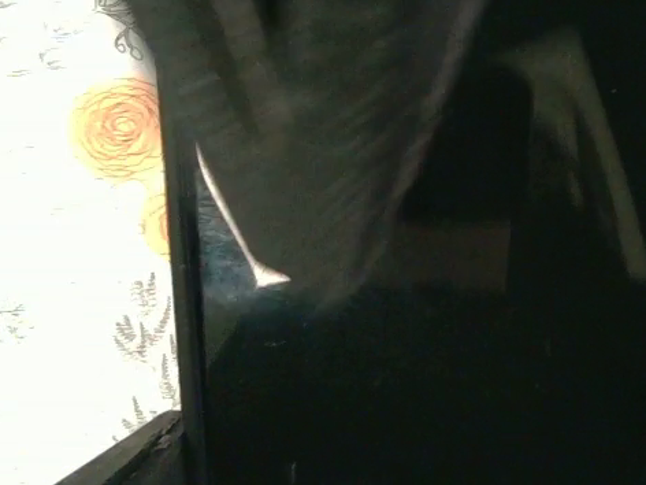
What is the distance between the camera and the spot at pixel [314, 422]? 0.094 meters
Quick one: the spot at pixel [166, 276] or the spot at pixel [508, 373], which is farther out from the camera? the spot at pixel [166, 276]
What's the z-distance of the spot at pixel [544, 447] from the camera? 0.092 meters
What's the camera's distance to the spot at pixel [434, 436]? 0.095 meters
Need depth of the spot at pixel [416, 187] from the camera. 0.091 meters
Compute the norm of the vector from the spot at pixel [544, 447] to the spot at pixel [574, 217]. 0.038 meters
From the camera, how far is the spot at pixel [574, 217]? 0.088 meters
